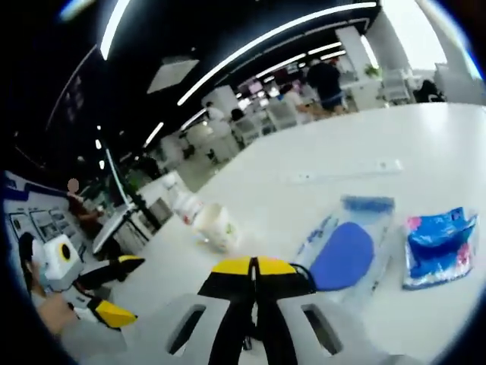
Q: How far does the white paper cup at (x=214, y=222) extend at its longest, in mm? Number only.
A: 100
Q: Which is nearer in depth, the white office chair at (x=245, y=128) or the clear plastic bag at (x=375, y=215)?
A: clear plastic bag
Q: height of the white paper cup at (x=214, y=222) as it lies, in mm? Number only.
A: 80
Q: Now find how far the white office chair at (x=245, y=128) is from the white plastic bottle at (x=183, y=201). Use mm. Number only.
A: 3066
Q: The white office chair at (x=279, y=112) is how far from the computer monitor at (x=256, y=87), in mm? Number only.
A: 1083
